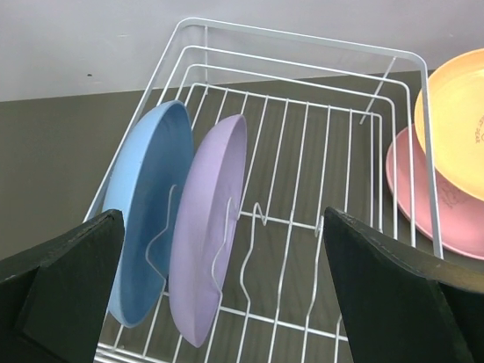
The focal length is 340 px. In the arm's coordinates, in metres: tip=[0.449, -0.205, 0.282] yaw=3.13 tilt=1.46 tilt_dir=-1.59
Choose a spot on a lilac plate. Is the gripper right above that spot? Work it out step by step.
Lilac plate: at (216, 176)
Where the gripper would land: (216, 324)
Gap right in the image ≈ -0.002 m
Gap up in the image ≈ 0.058 m
Image right, in the arm's axes = (cos(yaw), sin(yaw)) = (cos(3.13), sin(3.13)) = (-1.000, 0.012)
Image up, in the arm's axes = (-sin(yaw), cos(yaw)) = (-0.012, -1.000)
Move = gap right · image right + gap up · image up = -0.002 · (-1.000, 0.012) + 0.058 · (-0.012, -1.000) = (0.001, -0.058) m
New position = tip + move = (0.449, -0.205) + (0.001, -0.058) = (0.450, -0.263) m
Distance to move = √(0.001² + (-0.058)²) = 0.058 m
Lined up (within 0.02 m)? 0.058 ≥ 0.02, so no
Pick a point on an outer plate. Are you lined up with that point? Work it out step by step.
Outer plate: at (462, 84)
Where the gripper would land: (216, 324)
Gap right in the image ≈ 0.300 m
Gap up in the image ≈ 0.257 m
Image right, in the arm's axes = (cos(yaw), sin(yaw)) = (cos(3.13), sin(3.13)) = (-1.000, 0.012)
Image up, in the arm's axes = (-sin(yaw), cos(yaw)) = (-0.012, -1.000)
Move = gap right · image right + gap up · image up = 0.300 · (-1.000, 0.012) + 0.257 · (-0.012, -1.000) = (-0.303, -0.253) m
New position = tip + move = (0.449, -0.205) + (-0.303, -0.253) = (0.146, -0.458) m
Distance to move = √((-0.303)² + (-0.253)²) = 0.395 m
Lined up (within 0.02 m)? 0.395 ≥ 0.02, so no
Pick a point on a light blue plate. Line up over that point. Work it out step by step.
Light blue plate: at (154, 163)
Where the gripper would land: (216, 324)
Gap right in the image ≈ -0.059 m
Gap up in the image ≈ 0.114 m
Image right, in the arm's axes = (cos(yaw), sin(yaw)) = (cos(3.13), sin(3.13)) = (-1.000, 0.012)
Image up, in the arm's axes = (-sin(yaw), cos(yaw)) = (-0.012, -1.000)
Move = gap right · image right + gap up · image up = -0.059 · (-1.000, 0.012) + 0.114 · (-0.012, -1.000) = (0.058, -0.115) m
New position = tip + move = (0.449, -0.205) + (0.058, -0.115) = (0.507, -0.320) m
Distance to move = √(0.058² + (-0.115)²) = 0.129 m
Lined up already (within 0.02 m)? 0.129 ≥ 0.02, so no
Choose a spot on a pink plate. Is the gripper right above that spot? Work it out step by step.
Pink plate: at (467, 220)
Where the gripper would land: (216, 324)
Gap right in the image ≈ 0.304 m
Gap up in the image ≈ 0.116 m
Image right, in the arm's axes = (cos(yaw), sin(yaw)) = (cos(3.13), sin(3.13)) = (-1.000, 0.012)
Image up, in the arm's axes = (-sin(yaw), cos(yaw)) = (-0.012, -1.000)
Move = gap right · image right + gap up · image up = 0.304 · (-1.000, 0.012) + 0.116 · (-0.012, -1.000) = (-0.305, -0.112) m
New position = tip + move = (0.449, -0.205) + (-0.305, -0.112) = (0.144, -0.317) m
Distance to move = √((-0.305)² + (-0.112)²) = 0.325 m
Lined up (within 0.02 m)? 0.325 ≥ 0.02, so no
